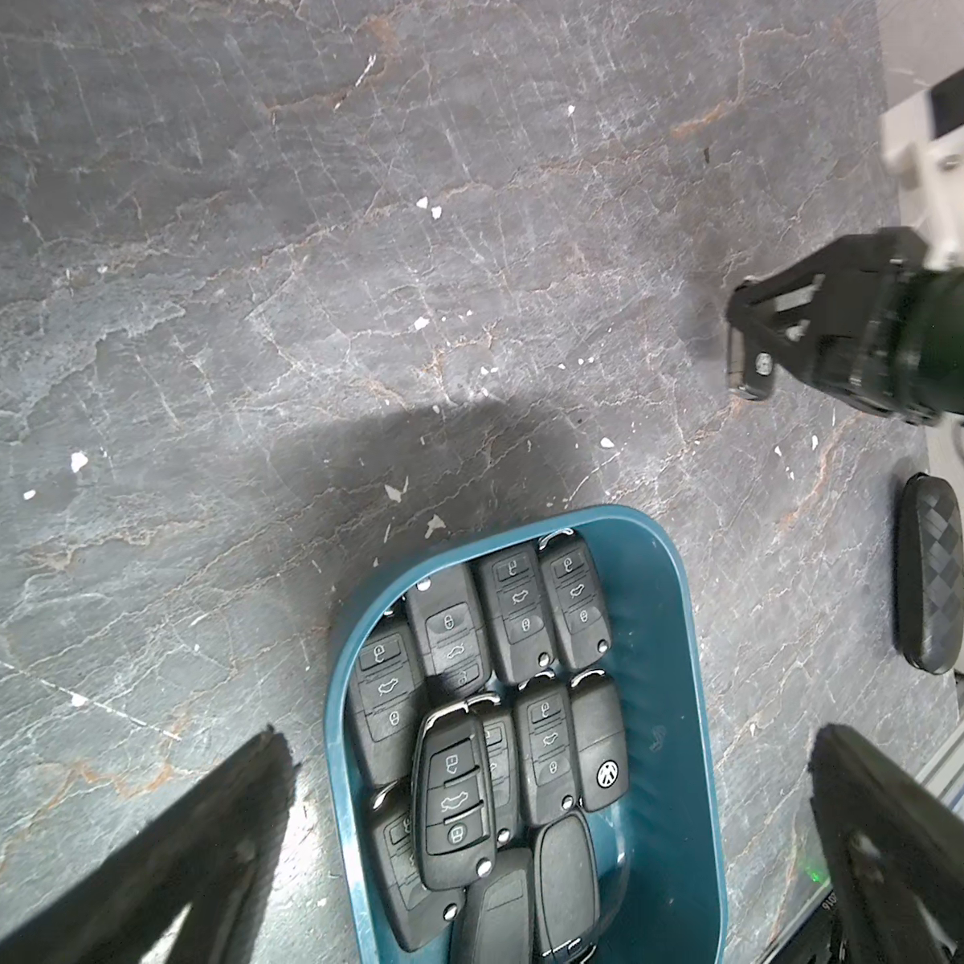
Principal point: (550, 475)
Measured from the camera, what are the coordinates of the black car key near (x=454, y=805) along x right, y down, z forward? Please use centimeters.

-4.0, 13.2, 22.2

